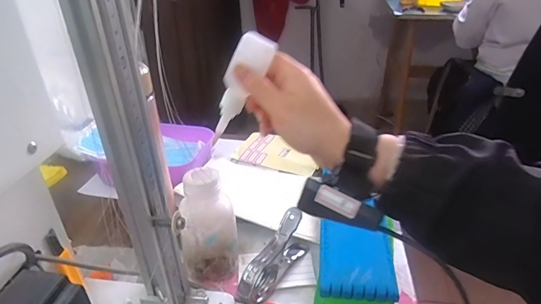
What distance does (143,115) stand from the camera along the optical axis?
0.28 meters

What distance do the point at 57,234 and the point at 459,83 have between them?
132.5cm

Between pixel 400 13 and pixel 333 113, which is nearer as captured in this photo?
pixel 333 113

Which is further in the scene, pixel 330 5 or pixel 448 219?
pixel 330 5

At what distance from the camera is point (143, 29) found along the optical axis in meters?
0.98

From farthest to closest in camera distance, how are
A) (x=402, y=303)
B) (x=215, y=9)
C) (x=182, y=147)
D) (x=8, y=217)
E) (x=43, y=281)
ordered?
(x=215, y=9), (x=182, y=147), (x=402, y=303), (x=8, y=217), (x=43, y=281)

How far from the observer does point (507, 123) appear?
3.864ft

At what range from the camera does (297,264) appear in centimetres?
44.9

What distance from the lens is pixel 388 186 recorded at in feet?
1.05

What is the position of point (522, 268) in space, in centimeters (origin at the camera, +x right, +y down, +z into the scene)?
(18.9, 8.7, 28.2)

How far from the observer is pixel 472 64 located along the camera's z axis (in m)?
1.24

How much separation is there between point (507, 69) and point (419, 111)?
961mm

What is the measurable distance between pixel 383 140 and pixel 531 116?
1085mm

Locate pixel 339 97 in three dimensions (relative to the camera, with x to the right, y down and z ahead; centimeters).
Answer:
(39.6, -31.4, 216.1)

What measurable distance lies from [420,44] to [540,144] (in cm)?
65.4

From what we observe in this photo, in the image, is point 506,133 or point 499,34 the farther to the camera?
point 506,133

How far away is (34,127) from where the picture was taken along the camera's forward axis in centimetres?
28.6

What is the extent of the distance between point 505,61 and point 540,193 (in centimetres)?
97.5

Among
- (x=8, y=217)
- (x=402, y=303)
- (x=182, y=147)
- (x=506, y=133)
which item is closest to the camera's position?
(x=8, y=217)

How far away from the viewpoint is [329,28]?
1.83 m

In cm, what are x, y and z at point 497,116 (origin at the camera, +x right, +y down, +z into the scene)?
(70.1, -11.0, 115.9)

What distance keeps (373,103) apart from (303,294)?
182.8 centimetres

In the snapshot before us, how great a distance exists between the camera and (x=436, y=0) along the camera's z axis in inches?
54.57
